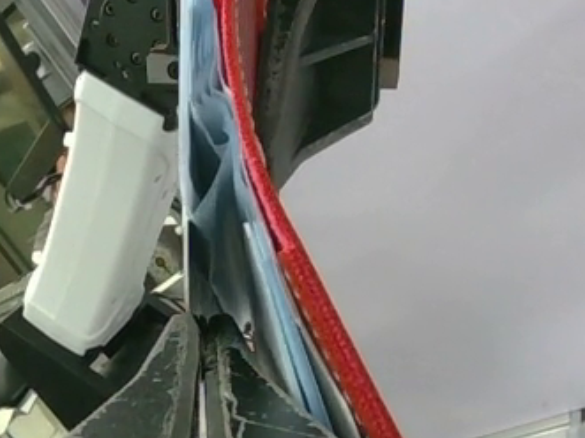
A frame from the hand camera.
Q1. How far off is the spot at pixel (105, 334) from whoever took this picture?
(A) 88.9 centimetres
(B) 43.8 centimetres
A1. B

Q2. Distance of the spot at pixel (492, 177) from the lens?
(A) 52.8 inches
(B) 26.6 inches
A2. B

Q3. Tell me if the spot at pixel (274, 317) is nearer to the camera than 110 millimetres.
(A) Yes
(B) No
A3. B

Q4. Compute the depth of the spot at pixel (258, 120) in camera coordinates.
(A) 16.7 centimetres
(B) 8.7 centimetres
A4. A

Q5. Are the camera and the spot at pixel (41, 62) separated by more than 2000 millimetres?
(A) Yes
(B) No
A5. B

